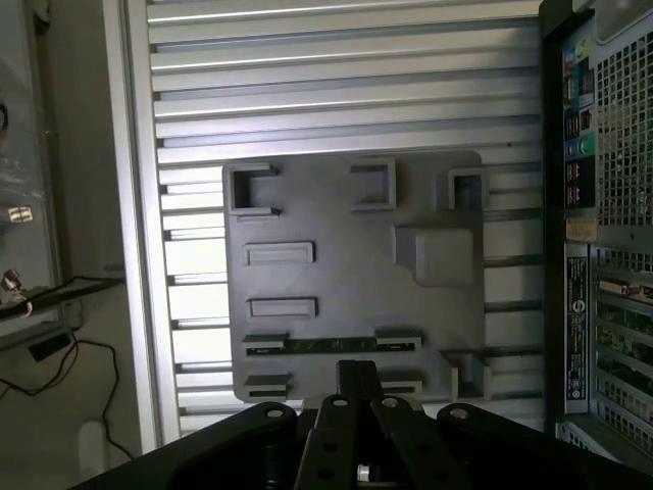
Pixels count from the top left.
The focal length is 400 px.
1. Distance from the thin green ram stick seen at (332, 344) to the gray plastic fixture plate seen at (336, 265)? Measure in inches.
Approximately 2.6 inches.
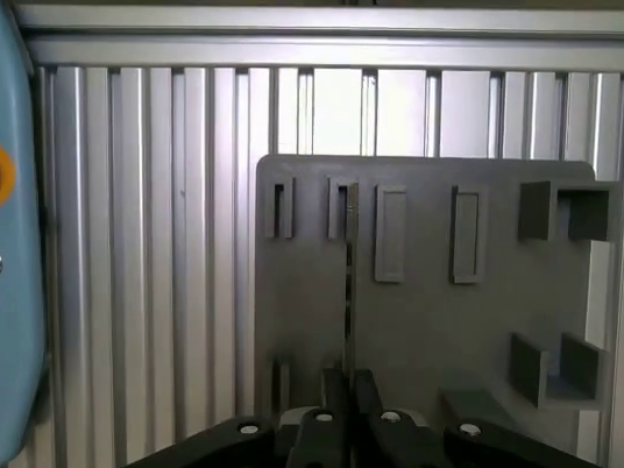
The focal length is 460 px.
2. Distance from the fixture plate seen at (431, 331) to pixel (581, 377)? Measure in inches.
Approximately 3.5 inches.
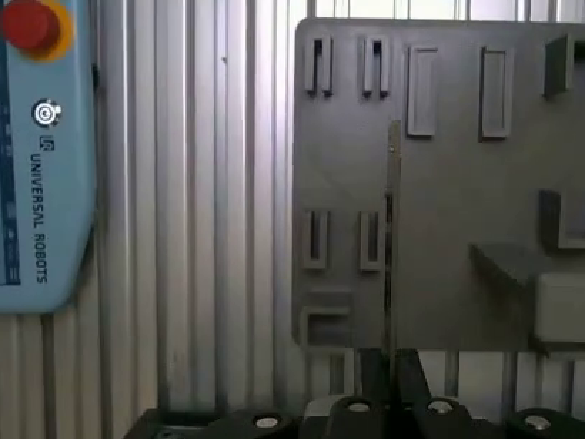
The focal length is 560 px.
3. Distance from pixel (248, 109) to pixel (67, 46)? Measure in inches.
Approximately 4.5 inches.
